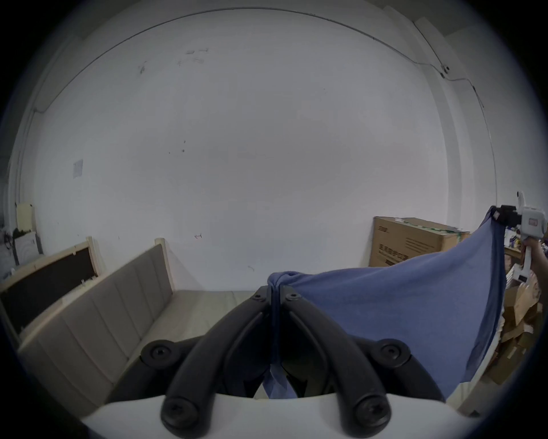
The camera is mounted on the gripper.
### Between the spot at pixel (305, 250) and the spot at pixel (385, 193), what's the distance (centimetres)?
About 80.4 cm.

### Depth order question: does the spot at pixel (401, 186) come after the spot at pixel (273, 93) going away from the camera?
Yes.

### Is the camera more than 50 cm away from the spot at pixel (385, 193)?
Yes.

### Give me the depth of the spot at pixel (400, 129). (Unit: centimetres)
About 102.2 cm.

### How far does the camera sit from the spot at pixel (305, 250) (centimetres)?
About 107.9 cm.

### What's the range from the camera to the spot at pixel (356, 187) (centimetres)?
About 105.7 cm.

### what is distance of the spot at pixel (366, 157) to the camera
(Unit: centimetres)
About 103.0 cm.

